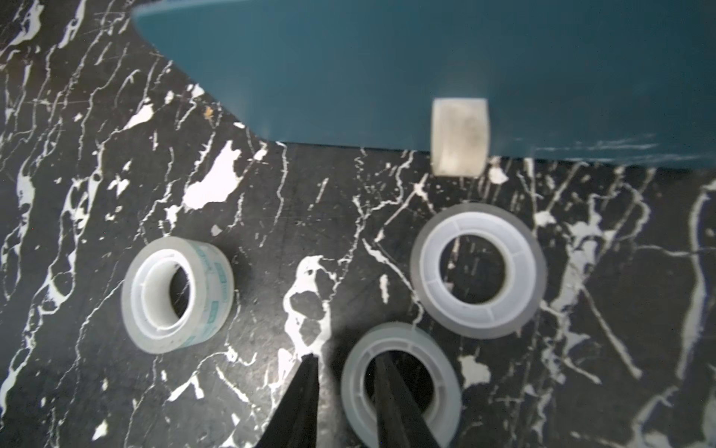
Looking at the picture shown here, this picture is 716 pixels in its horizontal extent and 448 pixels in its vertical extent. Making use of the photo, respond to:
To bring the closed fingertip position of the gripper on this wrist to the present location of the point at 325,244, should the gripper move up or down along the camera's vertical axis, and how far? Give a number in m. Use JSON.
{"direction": "up", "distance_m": 0.043}

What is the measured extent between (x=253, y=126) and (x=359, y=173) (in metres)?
0.053

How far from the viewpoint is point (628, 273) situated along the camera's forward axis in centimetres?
9.1

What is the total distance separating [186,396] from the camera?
0.120 metres

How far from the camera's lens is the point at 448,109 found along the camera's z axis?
7.7 centimetres

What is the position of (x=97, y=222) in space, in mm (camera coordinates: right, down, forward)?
(-151, -3, 151)

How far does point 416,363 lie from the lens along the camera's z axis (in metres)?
0.100

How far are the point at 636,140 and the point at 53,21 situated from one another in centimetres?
36.9

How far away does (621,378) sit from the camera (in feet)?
0.285

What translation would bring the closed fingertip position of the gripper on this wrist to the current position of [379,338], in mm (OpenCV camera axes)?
(12, -9, 6)

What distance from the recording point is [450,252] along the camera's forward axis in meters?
0.106

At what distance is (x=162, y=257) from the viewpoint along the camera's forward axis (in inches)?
4.59

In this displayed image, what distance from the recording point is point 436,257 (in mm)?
101

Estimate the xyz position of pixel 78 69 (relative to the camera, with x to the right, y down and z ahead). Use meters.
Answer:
(-0.194, -0.107, 0.181)

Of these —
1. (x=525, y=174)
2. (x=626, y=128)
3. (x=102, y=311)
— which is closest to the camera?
(x=626, y=128)

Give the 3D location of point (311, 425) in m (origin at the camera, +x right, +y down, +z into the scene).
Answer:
(-0.011, 0.059, 0.080)

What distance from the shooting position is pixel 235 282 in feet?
0.410

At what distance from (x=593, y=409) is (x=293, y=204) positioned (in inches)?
5.43

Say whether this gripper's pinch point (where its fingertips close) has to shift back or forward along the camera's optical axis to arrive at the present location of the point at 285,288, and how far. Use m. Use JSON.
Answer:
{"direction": "forward", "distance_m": 0.023}

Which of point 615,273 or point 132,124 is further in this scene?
point 132,124

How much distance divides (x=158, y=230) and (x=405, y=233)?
0.442 ft

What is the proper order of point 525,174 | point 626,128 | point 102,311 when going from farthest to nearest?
point 102,311
point 525,174
point 626,128

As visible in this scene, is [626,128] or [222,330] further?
[222,330]

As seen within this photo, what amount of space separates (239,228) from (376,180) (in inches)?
2.87

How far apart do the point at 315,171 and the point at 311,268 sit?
4.5 cm

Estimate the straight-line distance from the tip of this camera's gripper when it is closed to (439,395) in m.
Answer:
0.036
